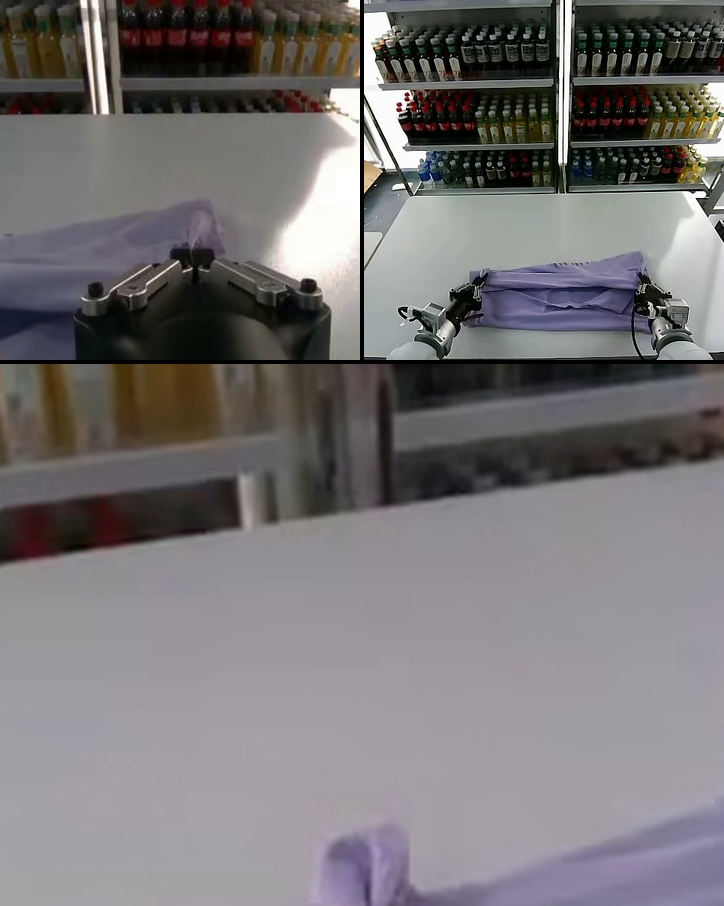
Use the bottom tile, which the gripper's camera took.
Tell me the distance from the viewpoint to point (52, 793). A rough figure will do.
Answer:
approximately 33 cm
Compute the depth of point (103, 828) in camera coordinates. A rough figure will do.
Answer:
approximately 31 cm
Let me know whether point (353, 577) is farther from the camera than 82 cm. (yes/no)
Answer:
no
i need the depth for point (191, 726)
A rough figure will do.
Answer:
approximately 37 cm
I'd like to know the distance between point (103, 796) and point (690, 647). A rough figure will do.
Answer:
approximately 23 cm
Going by depth from the camera, is point (370, 768) the nearer one relative to point (690, 647)? (yes/no)
Answer:
yes
What depth does the camera see point (103, 796) at? A rough figure will do.
Answer:
approximately 33 cm
